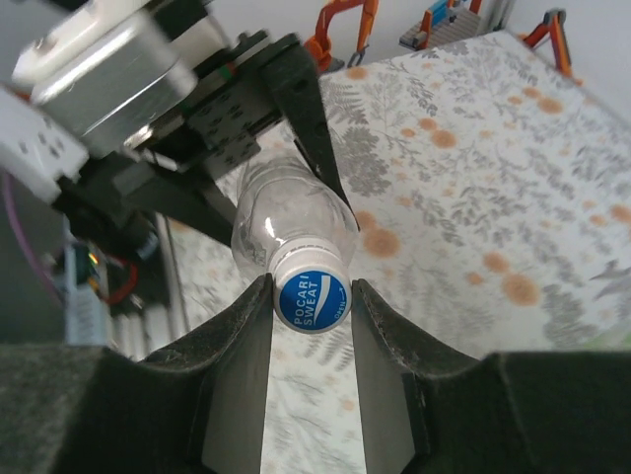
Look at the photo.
[request] The blue cap seen at <312, 299> to point <469, 197>, how far, in millimetres? Digits only.
[reply] 453
[request] Point <511, 248> to point <236, 254>, how far, in millimetres? Digits only.
[reply] 412
[request] Point <392, 440> to point <370, 270>, how far, in millimetres? Digits only.
[reply] 411
